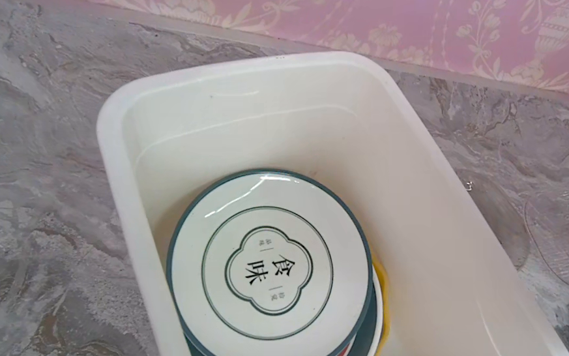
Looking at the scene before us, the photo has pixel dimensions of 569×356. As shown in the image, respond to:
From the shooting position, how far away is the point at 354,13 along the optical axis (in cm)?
63.1

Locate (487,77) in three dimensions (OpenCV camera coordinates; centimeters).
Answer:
(36.0, -16.6, 72.5)

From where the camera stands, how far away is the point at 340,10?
629mm

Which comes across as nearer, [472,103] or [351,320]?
[351,320]

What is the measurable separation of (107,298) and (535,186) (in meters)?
0.555

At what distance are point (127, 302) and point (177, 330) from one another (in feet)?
0.652

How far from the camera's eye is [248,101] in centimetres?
36.9

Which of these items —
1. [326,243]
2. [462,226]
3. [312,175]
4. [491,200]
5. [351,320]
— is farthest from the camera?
[491,200]

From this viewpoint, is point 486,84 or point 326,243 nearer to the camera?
point 326,243

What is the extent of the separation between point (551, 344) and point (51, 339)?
0.389 m

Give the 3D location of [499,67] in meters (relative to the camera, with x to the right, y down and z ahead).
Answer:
(0.371, -0.178, 0.703)

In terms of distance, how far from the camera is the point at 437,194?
0.338 meters

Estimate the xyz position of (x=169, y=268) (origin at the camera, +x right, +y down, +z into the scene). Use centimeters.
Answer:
(-8.9, 6.9, 37.8)

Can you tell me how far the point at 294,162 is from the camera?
0.452 meters

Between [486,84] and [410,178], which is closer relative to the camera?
[410,178]

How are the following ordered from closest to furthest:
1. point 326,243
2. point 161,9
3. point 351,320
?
1. point 351,320
2. point 326,243
3. point 161,9

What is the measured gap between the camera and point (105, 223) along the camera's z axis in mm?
458

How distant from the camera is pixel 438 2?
2.006 feet

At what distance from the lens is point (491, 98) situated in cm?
67.5

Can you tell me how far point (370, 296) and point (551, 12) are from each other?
0.520 metres

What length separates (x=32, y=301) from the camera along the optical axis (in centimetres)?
41.2

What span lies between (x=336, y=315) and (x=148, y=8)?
464mm

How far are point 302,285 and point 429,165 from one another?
15.4 cm
